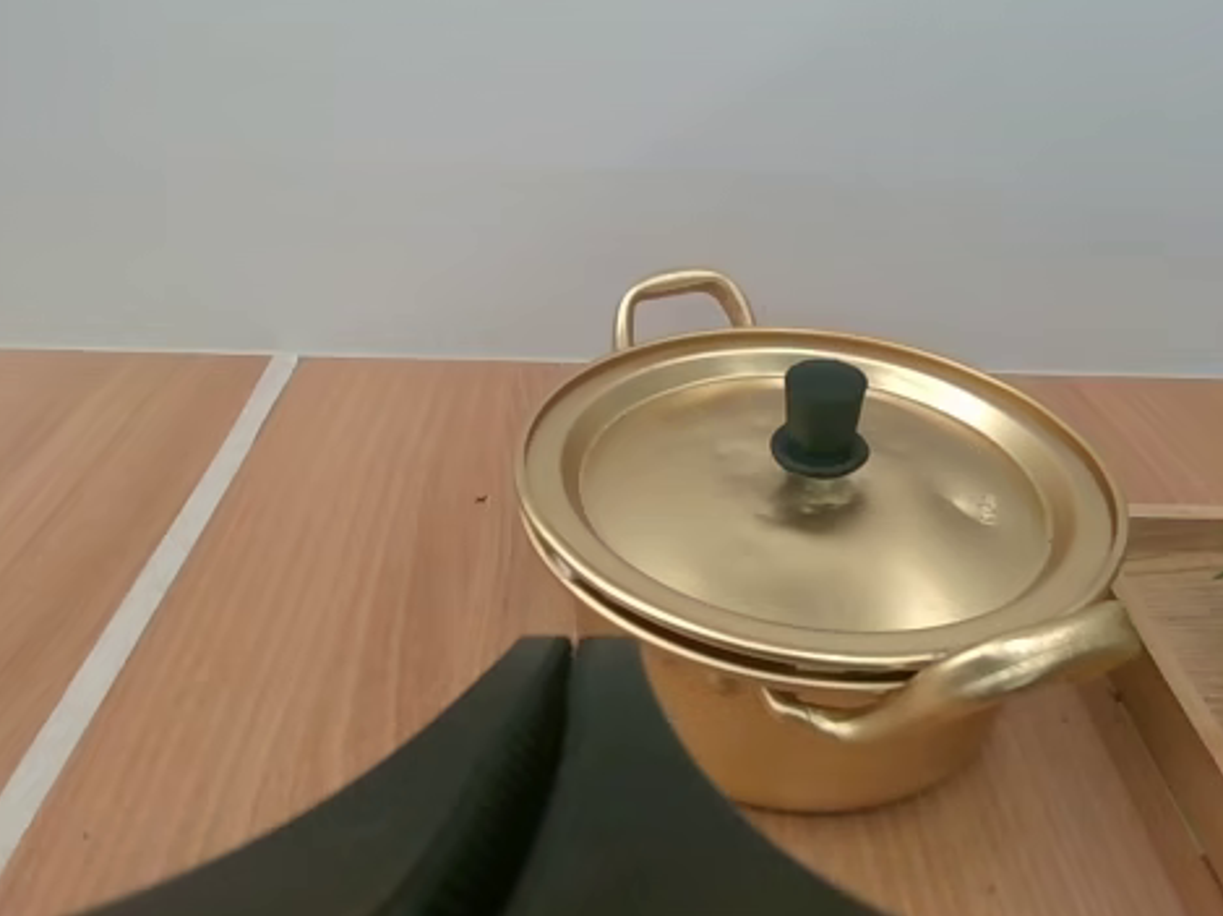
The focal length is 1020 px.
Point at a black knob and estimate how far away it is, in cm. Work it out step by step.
Pixel: (820, 444)
Opposite edges: (820, 361), (820, 476)
Size in the image = 476 − 361 = 115 px
Physical size ≈ 3.2 cm
Distance from the camera = focal length × physical size / size in the image = 1020 × 3.2 / 115 = 28.4 cm
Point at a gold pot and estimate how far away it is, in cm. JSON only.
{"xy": [856, 546], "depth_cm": 25.9}
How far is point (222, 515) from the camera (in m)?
0.379
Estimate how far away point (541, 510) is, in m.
0.268
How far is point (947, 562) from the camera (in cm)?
25.7
